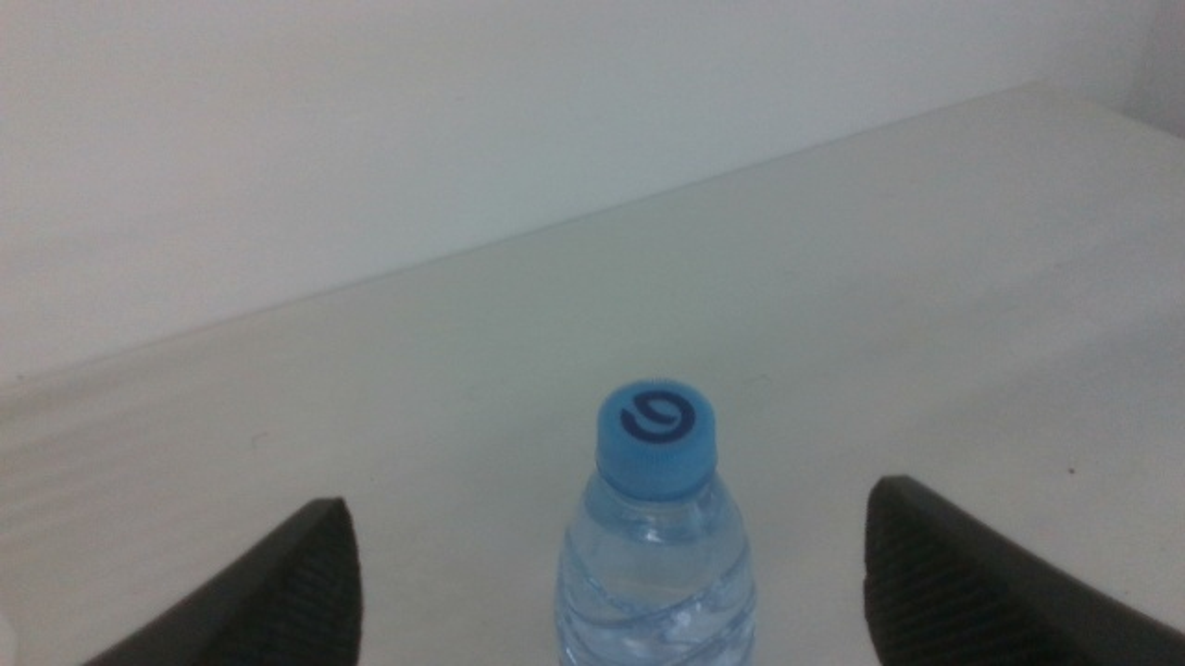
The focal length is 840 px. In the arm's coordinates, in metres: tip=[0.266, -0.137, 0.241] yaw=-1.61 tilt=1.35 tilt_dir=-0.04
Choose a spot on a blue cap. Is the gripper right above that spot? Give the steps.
Blue cap: pixel (656, 430)
Going straight down, the gripper lands: below the image
Error right in the image: about 0.009 m
Error up in the image: about 0.078 m
Image right, in the arm's axes = (cos(yaw), sin(yaw)) = (cos(-1.61), sin(-1.61)) = (-0.039, -0.999)
Image up, in the arm's axes = (-sin(yaw), cos(yaw)) = (0.999, -0.039)
Move = error right * image right + error up * image up = 0.009 * (-0.039, -0.999) + 0.078 * (0.999, -0.039) = (0.078, -0.012) m
New position = tip + move = (0.266, -0.137) + (0.078, -0.012) = (0.344, -0.149) m
Length of the move = sqrt(0.078^2 + (-0.012)^2) = 0.079 m
Lined up (within 0.02 m)? 0.079 >= 0.02, so no
